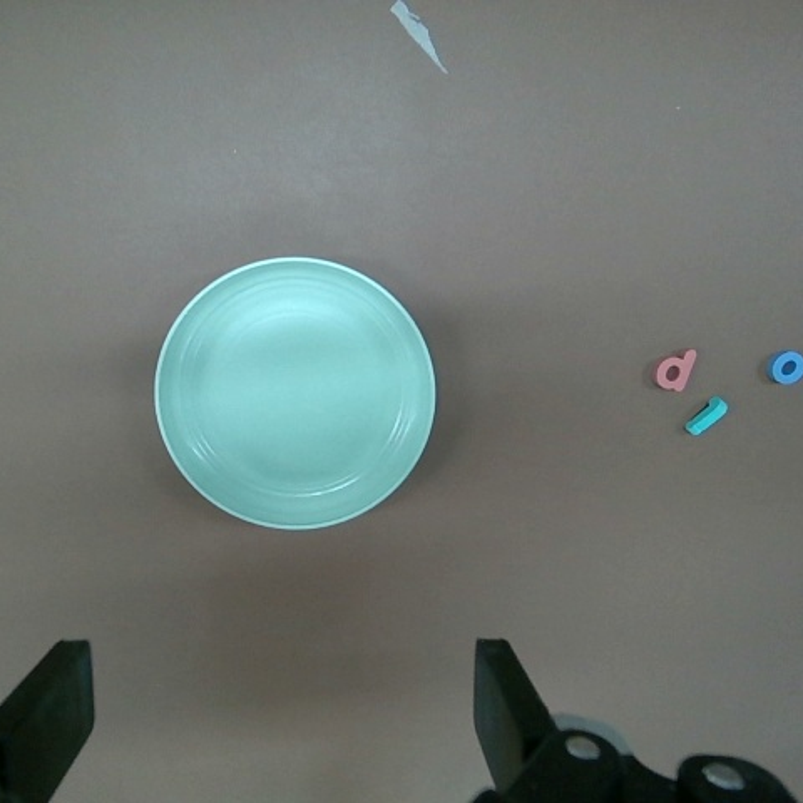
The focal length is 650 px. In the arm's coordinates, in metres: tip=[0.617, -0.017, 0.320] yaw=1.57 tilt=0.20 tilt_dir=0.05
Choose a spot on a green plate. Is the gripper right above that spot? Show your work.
Green plate: at (296, 385)
Spot straight below the gripper: (307, 370)
Error right in the picture ≈ -0.008 m
Error up in the picture ≈ -0.011 m
Picture right, in the arm's axes = (cos(yaw), sin(yaw)) = (cos(1.57), sin(1.57)) = (0.001, 1.000)
Picture up, in the arm's axes = (-sin(yaw), cos(yaw)) = (-1.000, 0.001)
Move = error right * picture right + error up * picture up = -0.008 * (0.001, 1.000) + (-0.011) * (-1.000, 0.001) = (0.011, -0.008) m
Goal = tip + move = (0.617, -0.017) + (0.011, -0.008) = (0.628, -0.025) m
Length of the move = sqrt(0.011^2 + (-0.008)^2) = 0.014 m
Lined up (within 0.02 m)? 0.014 < 0.02, so yes
